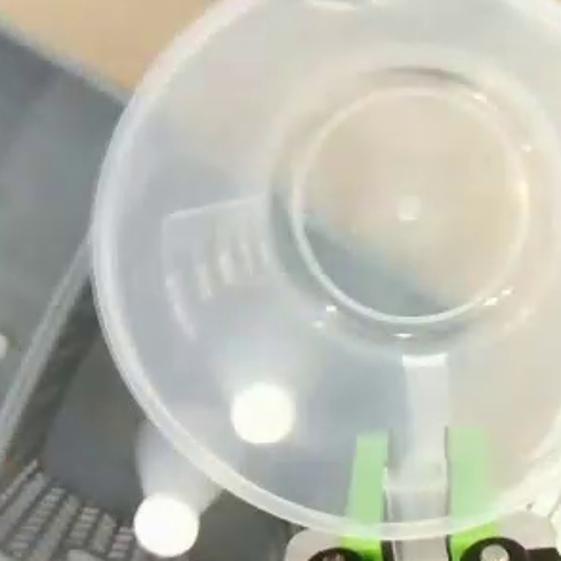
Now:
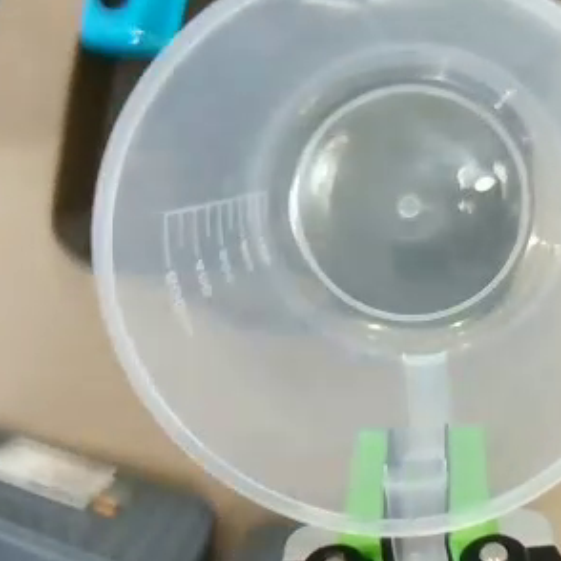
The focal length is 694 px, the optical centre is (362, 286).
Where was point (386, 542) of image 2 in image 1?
moved
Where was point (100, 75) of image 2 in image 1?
out of view
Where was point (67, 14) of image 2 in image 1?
out of view
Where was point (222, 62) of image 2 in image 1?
moved
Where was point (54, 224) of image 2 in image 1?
out of view
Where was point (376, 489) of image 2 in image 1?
moved
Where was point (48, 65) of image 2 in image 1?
out of view
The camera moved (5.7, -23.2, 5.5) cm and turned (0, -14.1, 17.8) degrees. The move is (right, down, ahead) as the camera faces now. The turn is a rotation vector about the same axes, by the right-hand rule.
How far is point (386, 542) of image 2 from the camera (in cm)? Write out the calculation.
Match in image 1: it moved, so can't triangulate
Depth by eye ≈ 12.0 cm
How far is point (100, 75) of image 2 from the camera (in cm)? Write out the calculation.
Match in image 1: out of view, so can't triangulate
Depth by eye ≈ 40.8 cm
